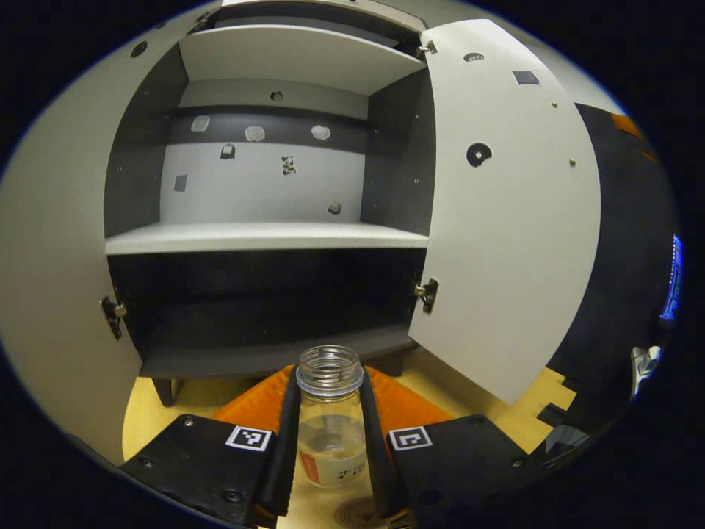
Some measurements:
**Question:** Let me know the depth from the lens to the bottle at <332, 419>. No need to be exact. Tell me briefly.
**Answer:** Looks like 105 millimetres.

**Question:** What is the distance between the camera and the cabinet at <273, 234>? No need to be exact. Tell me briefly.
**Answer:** Close to 278 millimetres.

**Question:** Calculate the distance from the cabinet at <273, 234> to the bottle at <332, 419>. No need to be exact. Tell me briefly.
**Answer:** Straight line: 241 millimetres.

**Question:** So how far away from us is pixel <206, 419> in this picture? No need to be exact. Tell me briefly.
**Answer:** Around 60 millimetres.

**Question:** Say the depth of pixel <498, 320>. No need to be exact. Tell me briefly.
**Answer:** The depth is 239 millimetres.

